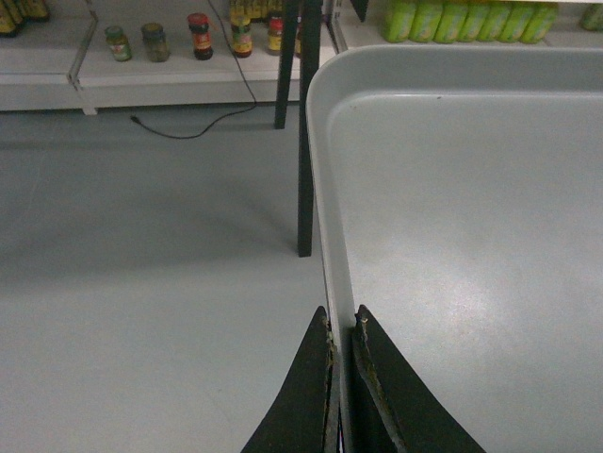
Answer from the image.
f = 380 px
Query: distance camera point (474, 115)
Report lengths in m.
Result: The depth is 0.15m.
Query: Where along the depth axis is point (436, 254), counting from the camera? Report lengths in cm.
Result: Roughly 12cm from the viewpoint.
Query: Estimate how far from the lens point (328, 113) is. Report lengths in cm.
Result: Depth: 15cm.
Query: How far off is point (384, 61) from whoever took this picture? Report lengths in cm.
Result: The depth is 15cm.
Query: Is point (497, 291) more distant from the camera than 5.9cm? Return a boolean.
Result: True
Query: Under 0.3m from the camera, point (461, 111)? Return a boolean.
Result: True
